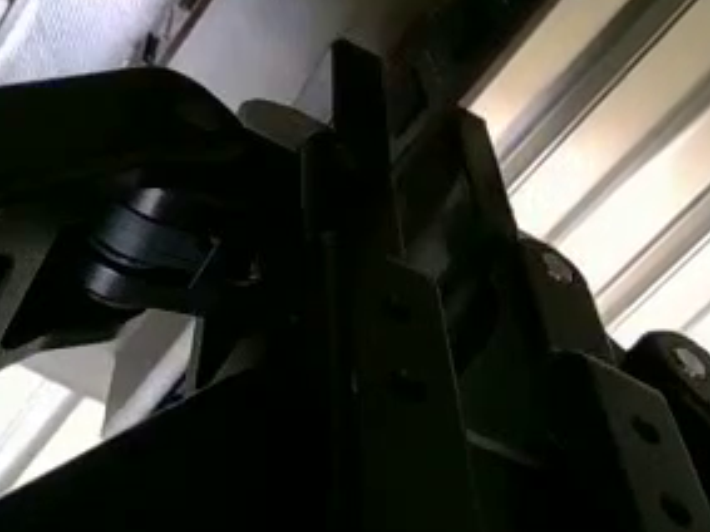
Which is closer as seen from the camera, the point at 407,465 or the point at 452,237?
the point at 407,465

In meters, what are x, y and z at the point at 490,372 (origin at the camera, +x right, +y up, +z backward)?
(0.014, -0.011, -0.106)

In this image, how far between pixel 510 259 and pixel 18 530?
69 mm

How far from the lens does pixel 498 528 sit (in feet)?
0.272

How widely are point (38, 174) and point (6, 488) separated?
152 millimetres

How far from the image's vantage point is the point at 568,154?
0.181 metres

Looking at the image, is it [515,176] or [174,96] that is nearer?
[174,96]

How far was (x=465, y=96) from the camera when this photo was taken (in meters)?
0.140

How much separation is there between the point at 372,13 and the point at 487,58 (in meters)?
0.029

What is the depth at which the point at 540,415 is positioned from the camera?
0.099 metres

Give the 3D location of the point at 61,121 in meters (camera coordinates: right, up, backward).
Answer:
(-0.029, 0.014, -0.098)

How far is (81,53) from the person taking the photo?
15.6cm

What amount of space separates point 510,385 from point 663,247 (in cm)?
10.3

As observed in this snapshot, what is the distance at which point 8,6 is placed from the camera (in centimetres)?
14.3

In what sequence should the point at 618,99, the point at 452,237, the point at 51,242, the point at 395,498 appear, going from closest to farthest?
the point at 395,498
the point at 51,242
the point at 452,237
the point at 618,99

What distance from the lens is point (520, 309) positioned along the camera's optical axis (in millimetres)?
112

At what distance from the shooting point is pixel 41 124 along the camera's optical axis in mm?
96

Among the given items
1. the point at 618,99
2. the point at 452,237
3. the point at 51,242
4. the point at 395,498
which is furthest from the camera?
the point at 618,99

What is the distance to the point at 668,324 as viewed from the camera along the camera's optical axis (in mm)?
207

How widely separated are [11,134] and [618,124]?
118 millimetres

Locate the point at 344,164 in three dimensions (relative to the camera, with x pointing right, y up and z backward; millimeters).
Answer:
(-1, 12, -113)

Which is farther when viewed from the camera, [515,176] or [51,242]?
[515,176]

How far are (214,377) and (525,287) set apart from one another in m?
0.038
